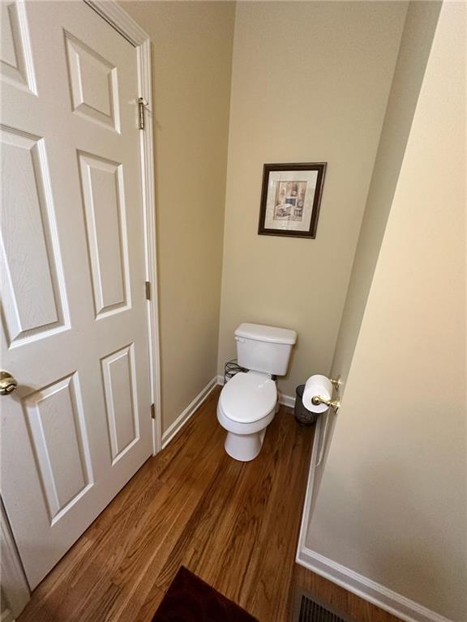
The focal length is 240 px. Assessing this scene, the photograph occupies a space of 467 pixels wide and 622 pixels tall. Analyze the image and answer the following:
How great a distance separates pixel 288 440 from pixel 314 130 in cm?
201

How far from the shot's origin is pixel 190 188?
138cm

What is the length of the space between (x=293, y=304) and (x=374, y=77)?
52.9 inches

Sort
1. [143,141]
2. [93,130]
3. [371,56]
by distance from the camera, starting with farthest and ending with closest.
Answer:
[371,56] > [143,141] > [93,130]

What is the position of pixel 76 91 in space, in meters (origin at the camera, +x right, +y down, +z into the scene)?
(-0.49, -0.68, 0.76)

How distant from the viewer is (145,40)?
0.92 meters

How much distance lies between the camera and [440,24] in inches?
19.1

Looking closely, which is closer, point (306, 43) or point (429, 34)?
point (429, 34)

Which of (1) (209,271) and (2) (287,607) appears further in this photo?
(1) (209,271)

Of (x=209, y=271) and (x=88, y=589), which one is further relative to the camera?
(x=209, y=271)

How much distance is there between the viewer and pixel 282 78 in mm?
1475

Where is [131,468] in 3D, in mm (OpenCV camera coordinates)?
(-558, 864, 1336)

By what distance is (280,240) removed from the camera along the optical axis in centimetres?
173

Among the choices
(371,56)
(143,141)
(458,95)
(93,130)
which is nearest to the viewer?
(458,95)

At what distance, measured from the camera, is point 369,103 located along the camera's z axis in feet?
4.41

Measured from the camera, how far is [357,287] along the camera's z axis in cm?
111

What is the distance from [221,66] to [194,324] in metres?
1.58

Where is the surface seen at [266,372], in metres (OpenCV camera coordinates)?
(0.24, 0.45, 1.78)

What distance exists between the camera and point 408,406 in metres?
0.72

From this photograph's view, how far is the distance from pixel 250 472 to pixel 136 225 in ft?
4.88

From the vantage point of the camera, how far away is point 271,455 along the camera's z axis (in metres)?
1.57

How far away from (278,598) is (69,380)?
1.18 m

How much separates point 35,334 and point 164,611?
3.66 ft
